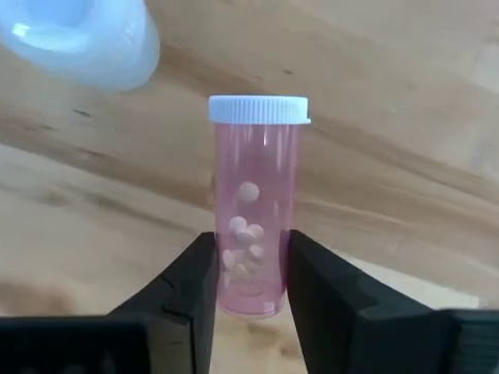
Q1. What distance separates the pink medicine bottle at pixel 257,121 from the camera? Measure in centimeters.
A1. Looks like 8 cm.

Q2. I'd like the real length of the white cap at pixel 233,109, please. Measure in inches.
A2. Approximately 1 in.

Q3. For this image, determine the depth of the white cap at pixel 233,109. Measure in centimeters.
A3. Approximately 8 cm.

